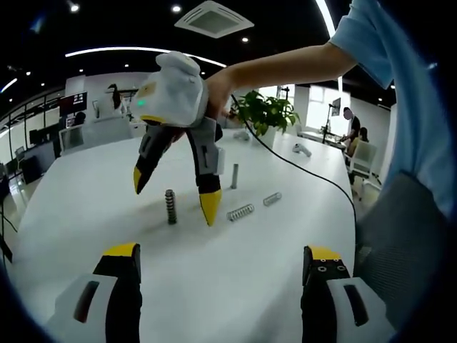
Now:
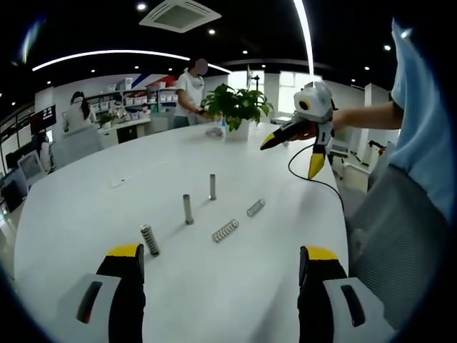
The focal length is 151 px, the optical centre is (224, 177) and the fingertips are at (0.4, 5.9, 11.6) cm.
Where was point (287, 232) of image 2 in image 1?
[298, 224]
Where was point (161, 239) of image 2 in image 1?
[180, 211]
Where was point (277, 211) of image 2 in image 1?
[291, 204]
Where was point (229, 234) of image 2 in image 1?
[244, 216]
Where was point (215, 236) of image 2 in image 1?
[231, 216]
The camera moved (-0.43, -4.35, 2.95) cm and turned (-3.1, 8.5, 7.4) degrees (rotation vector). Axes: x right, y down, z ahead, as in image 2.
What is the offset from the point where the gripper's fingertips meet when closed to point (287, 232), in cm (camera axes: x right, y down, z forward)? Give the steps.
Same point in image 1: (298, 224)
Lens distortion: too large to triangulate
Estimated depth ≈ 24.0 cm
Right of the camera ≈ 11.2 cm
Down from the camera ≈ 9.9 cm
From the fingertips = (right, down, depth) - fingertips = (11.2, 9.9, 24.0) - (0.4, 5.9, 11.6) = (10.8, 4.0, 12.4) cm
Between the fingers? no
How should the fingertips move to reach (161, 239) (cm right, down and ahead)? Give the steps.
Same point in image 1: (180, 211)
Lens distortion: too large to triangulate
Estimated depth ≈ 22.0 cm
Right of the camera ≈ -10.7 cm
Down from the camera ≈ 10.3 cm
From the fingertips = (right, down, depth) - fingertips = (-10.7, 10.3, 22.0) - (0.4, 5.9, 11.6) = (-11.1, 4.4, 10.4) cm
Between the fingers? no
